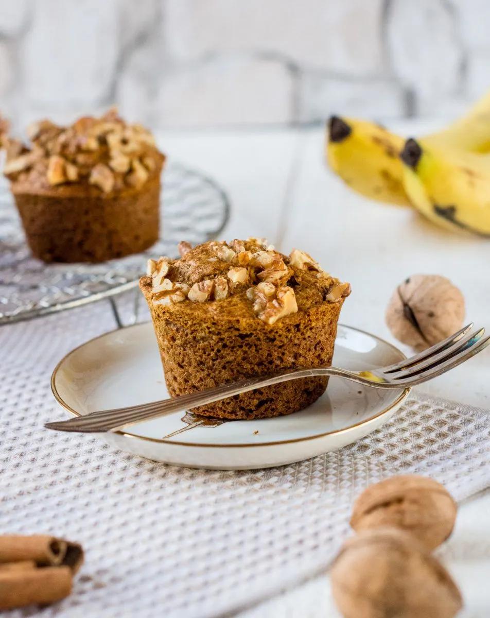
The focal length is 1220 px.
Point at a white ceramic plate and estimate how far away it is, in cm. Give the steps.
Pixel: (227, 441)
Endpoints: (54, 392), (390, 414)
Size in pixels = √((390 - 54)² + (414 - 392)²) = 337 px
Real size ≈ 11.8 cm
Depth = focal length × real size / size in pixels = 1220 × 11.8 / 337 = 42.7 cm
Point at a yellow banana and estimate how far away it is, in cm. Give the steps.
Pixel: (367, 158)
Endpoints: (331, 117), (407, 205)
Size in pixels = √((407 - 331)² + (205 - 117)²) = 116 px
Real size ≈ 6.5 cm
Depth = focal length × real size / size in pixels = 1220 × 6.5 / 116 = 68.4 cm
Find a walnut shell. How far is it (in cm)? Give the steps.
Pixel: (407, 508)
Endpoints: (355, 501), (455, 514)
Size in pixels = √((455 - 355)² + (514 - 501)²) = 101 px
Real size ≈ 3.0 cm
Depth = focal length × real size / size in pixels = 1220 × 3.0 / 101 = 36.2 cm
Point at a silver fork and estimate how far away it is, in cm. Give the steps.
Pixel: (375, 379)
Endpoints: (48, 428), (489, 342)
Size in pixels = √((489 - 48)² + (428 - 342)²) = 449 px
Real size ≈ 15.7 cm
Depth = focal length × real size / size in pixels = 1220 × 15.7 / 449 = 42.7 cm
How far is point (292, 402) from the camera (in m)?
0.43
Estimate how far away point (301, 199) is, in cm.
73.5
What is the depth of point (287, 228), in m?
0.68
